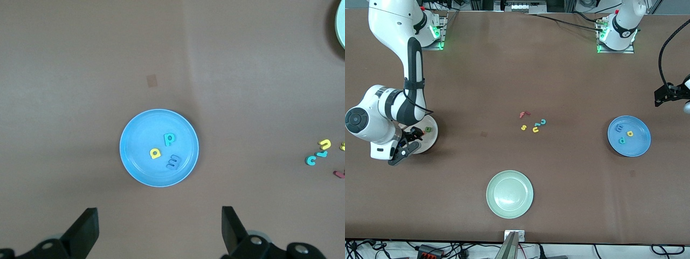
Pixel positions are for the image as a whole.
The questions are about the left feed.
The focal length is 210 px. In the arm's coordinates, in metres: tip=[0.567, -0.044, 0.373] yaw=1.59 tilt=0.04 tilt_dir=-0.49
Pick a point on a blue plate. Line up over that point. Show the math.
Blue plate: pixel (134, 162)
Spot straight below the gripper: (173, 138)
Error right in the image ≈ -0.100 m
Error up in the image ≈ -0.061 m
Image right, in the arm's axes = (cos(yaw), sin(yaw)) = (cos(1.59), sin(1.59)) = (-0.019, 1.000)
Image up, in the arm's axes = (-sin(yaw), cos(yaw)) = (-1.000, -0.019)
Move = error right × image right + error up × image up = -0.100 × (-0.019, 1.000) + (-0.061) × (-1.000, -0.019) = (0.063, -0.099) m
Target = tip + move = (0.567, -0.044) + (0.063, -0.099) = (0.630, -0.143) m
Distance to move = √(0.063² + (-0.099)²) = 0.117 m
Lined up already (within 0.02 m)? 0.117 ≥ 0.02, so no
